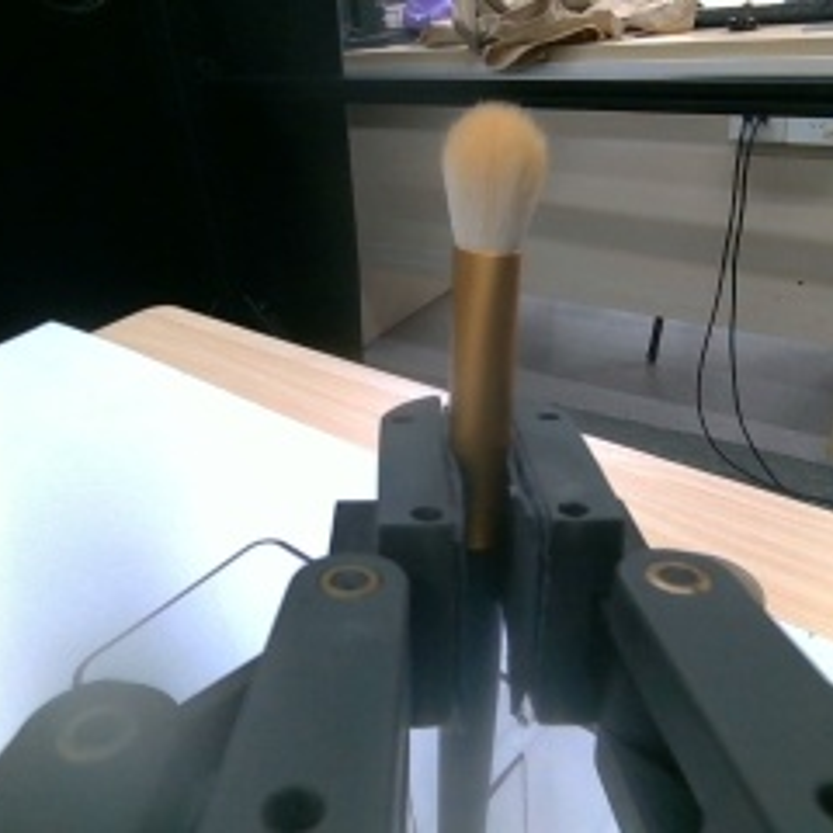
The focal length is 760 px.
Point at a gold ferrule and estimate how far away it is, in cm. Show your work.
Position in the image: (484, 272)
Endpoints: (476, 550), (487, 255)
Size in the image = sqrt((487 - 476)^2 + (550 - 255)^2) = 295 px
Physical size: about 3.5 cm
Depth = focal length * physical size / size in the image = 760 * 3.5 / 295 = 9.0 cm
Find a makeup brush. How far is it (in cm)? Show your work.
Position in the image: (494, 154)
Endpoints: (496, 105), (496, 525)
Size in the image = 525 - 105 = 420 px
Physical size: about 4.8 cm
Depth = focal length * physical size / size in the image = 760 * 4.8 / 420 = 8.7 cm
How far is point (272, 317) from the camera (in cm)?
160.1
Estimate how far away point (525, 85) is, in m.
1.02
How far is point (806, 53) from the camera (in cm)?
106.7
